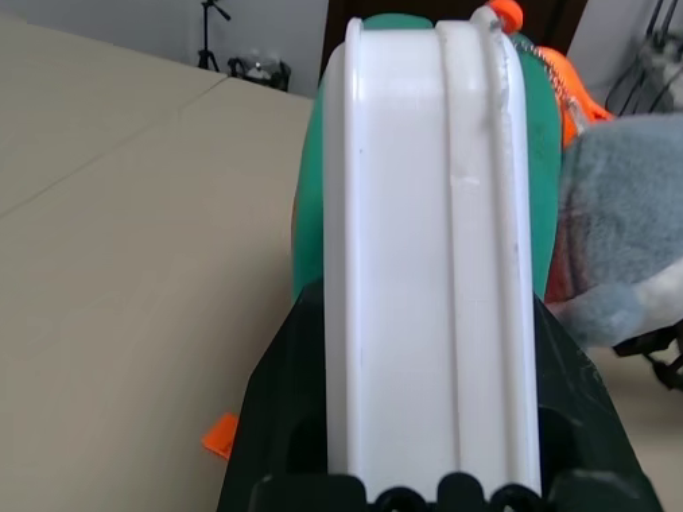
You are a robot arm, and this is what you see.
From the viewpoint of this photo, the case located at column 431, row 233 is 2.9 inches away.
From the viewpoint of this photo, the surface at column 291, row 391 is 3.2 inches away.
From the viewpoint of this photo, the surface at column 410, row 470 is 2.8 inches away.
From the viewpoint of this photo, the surface at column 162, row 318 is 14.8 inches away.
From the viewpoint of this photo, the surface at column 65, row 364 is 13.0 inches away.
From the viewpoint of this photo, the surface at column 457, row 39 is 3.1 inches away.
